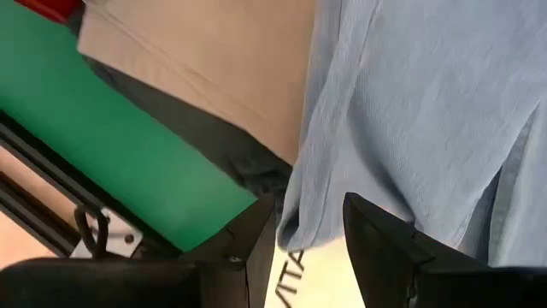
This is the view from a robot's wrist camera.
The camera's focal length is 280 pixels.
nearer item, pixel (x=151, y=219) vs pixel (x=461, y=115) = pixel (x=461, y=115)
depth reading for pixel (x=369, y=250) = 3.1 in
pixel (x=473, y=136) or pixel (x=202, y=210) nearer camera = pixel (x=473, y=136)
